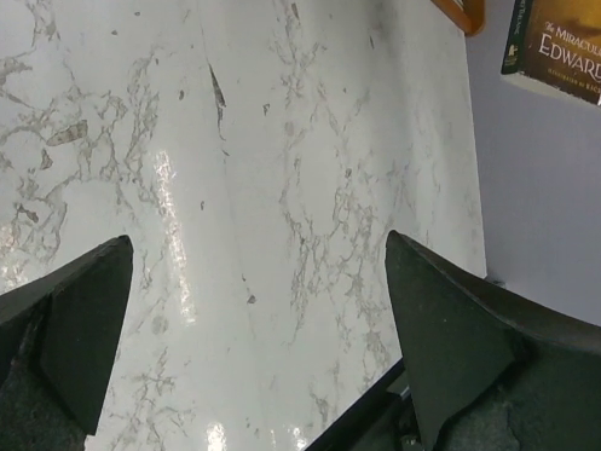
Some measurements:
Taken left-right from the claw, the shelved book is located 18.4 cm right.
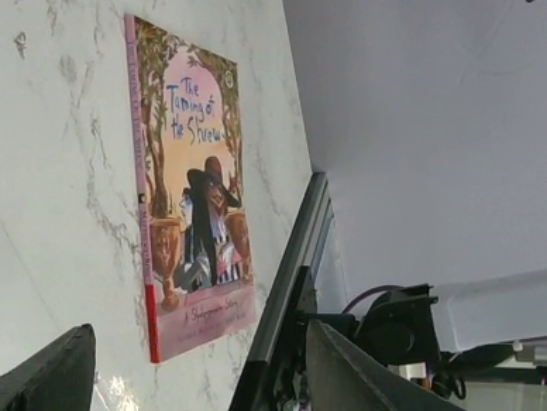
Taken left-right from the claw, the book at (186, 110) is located 1.0 cm left.
